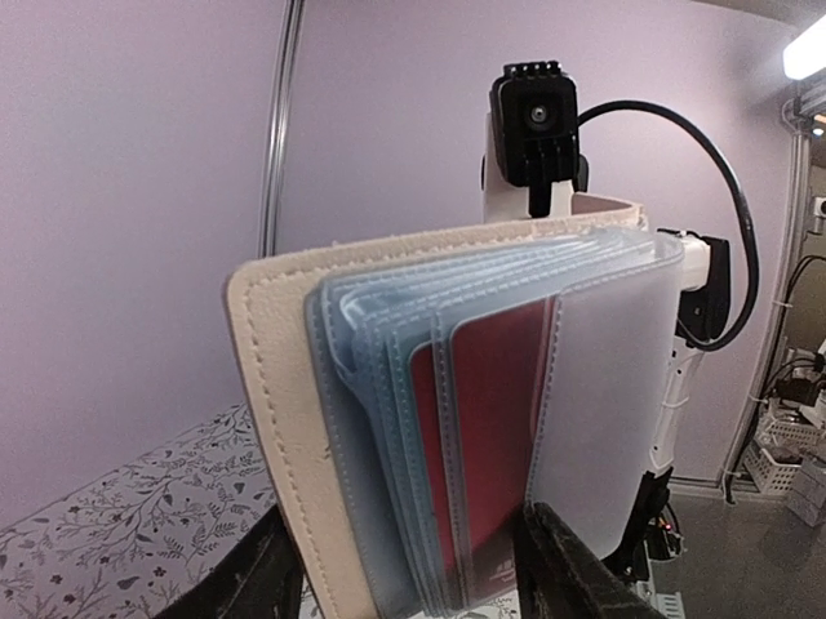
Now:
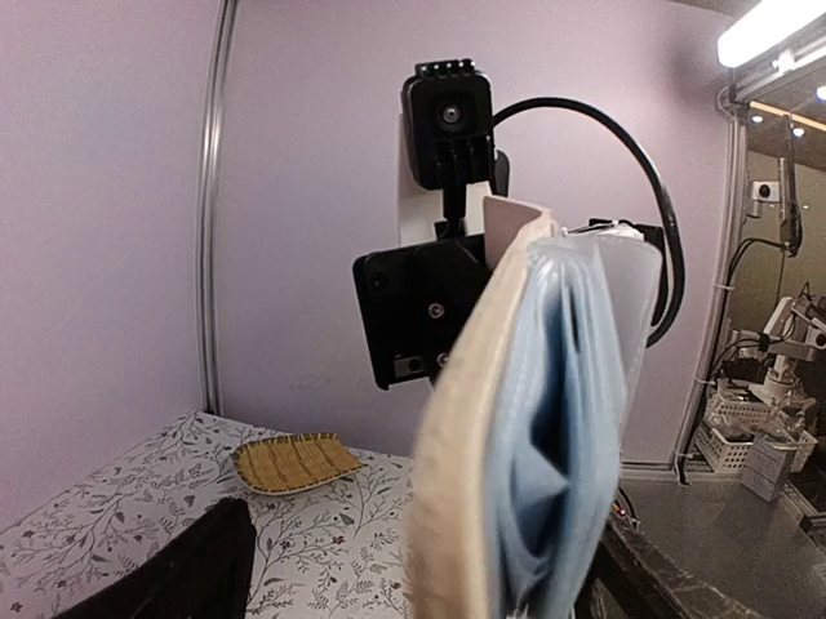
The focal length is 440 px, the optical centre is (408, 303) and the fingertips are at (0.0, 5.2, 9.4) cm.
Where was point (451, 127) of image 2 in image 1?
[538, 126]
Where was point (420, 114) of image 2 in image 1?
[509, 113]
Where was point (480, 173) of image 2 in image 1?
[565, 172]
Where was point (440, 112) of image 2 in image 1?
[529, 112]
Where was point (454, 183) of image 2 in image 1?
[541, 181]
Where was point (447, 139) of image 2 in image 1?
[535, 138]
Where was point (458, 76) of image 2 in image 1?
[546, 78]
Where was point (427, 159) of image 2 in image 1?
[516, 156]
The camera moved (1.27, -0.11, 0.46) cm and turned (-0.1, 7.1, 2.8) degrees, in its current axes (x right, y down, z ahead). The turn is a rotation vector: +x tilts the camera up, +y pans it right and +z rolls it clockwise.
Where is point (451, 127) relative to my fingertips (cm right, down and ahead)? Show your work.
Same point in image 1: (538, 126)
Lens distortion: too large to triangulate
Depth by eye ≈ 16.8 cm
Right of the camera ≈ 1.7 cm
Down from the camera ≈ -7.2 cm
Offset = (right, down, depth) - fingertips = (1.7, -7.2, 16.8) - (0.0, 5.2, 9.4) = (1.7, -12.4, 7.4) cm
Between the fingers? no
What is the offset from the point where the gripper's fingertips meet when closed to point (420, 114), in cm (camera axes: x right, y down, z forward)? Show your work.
Same point in image 1: (509, 113)
Lens distortion: too large to triangulate
Depth by eye ≈ 16.3 cm
Right of the camera ≈ 0.4 cm
Down from the camera ≈ -7.5 cm
Offset = (right, down, depth) - fingertips = (0.4, -7.5, 16.3) - (0.0, 5.2, 9.4) = (0.4, -12.7, 6.9) cm
Between the fingers? no
